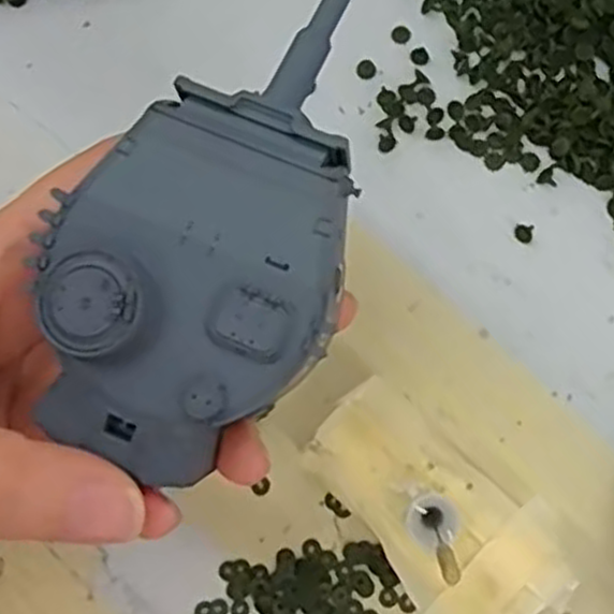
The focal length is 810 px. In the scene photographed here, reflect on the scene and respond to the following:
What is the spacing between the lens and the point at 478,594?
0.760 ft

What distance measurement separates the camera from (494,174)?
0.284 metres

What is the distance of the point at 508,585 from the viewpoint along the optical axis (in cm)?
23.1

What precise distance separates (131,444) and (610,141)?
0.613 ft

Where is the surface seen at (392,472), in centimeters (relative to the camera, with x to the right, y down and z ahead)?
(2.6, 4.8, 24.2)

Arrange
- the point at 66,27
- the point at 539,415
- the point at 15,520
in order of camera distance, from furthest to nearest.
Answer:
1. the point at 66,27
2. the point at 539,415
3. the point at 15,520

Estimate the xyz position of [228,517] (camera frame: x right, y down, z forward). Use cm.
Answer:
(-2.5, 6.8, 27.6)

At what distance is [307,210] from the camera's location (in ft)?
0.597

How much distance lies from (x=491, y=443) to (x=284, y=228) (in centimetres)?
12.8

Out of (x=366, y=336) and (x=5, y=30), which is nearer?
(x=366, y=336)

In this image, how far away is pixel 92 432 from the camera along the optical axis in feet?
0.614

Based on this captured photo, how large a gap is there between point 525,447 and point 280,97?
0.147m

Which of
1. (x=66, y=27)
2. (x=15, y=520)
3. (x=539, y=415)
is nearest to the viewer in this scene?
(x=15, y=520)

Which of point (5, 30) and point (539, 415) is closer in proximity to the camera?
point (539, 415)

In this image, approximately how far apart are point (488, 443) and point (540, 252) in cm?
6.9

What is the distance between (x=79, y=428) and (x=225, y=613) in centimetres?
11.2

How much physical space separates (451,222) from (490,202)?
0.053ft

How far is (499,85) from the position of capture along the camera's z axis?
0.942 ft

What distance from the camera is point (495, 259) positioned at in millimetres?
279

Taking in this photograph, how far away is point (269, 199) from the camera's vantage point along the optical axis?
7.24 inches

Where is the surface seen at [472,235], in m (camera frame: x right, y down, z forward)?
(0.059, -0.025, 0.281)

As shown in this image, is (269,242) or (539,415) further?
(539,415)

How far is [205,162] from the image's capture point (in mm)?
187
